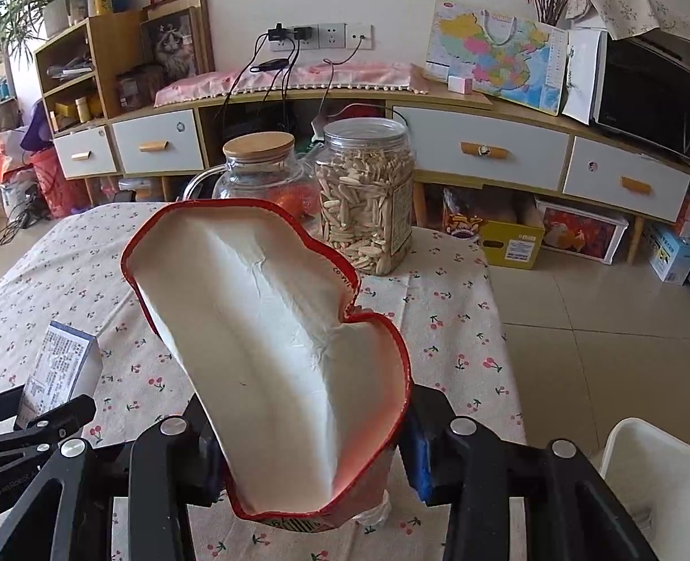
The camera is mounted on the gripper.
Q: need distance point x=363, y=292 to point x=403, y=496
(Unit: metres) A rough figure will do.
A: Looks like 0.20m.
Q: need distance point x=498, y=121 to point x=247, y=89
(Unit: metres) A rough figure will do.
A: Looks like 0.66m.
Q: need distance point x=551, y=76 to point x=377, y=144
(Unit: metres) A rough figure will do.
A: Looks like 0.84m.
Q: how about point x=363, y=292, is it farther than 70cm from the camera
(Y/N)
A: N.
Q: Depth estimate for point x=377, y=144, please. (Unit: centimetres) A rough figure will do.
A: Estimated at 30cm.
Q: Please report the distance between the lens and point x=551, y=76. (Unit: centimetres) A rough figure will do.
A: I'd estimate 73cm.
